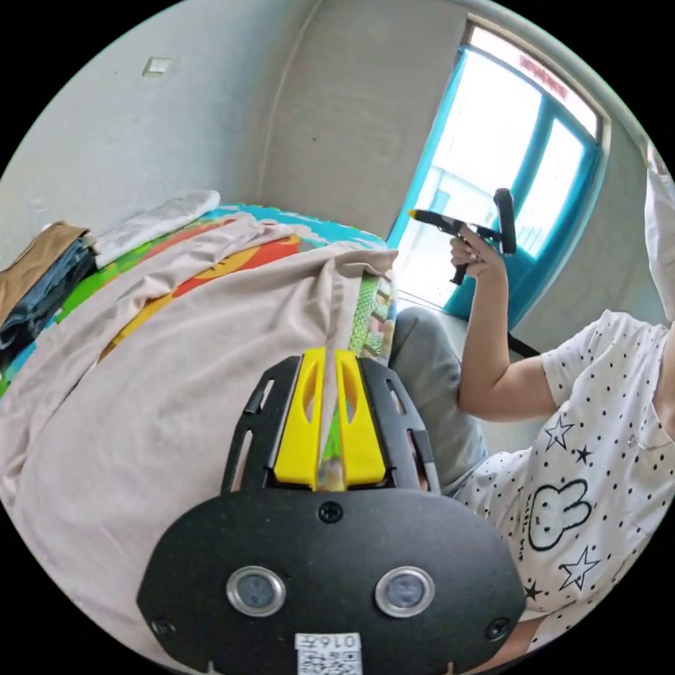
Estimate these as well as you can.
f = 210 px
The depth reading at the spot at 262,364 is 27cm.
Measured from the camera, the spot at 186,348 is 25cm away.
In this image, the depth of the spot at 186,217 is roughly 57cm.
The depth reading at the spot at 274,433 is 7cm.
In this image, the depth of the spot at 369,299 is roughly 45cm.
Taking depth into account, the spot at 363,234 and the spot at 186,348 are 79cm apart.
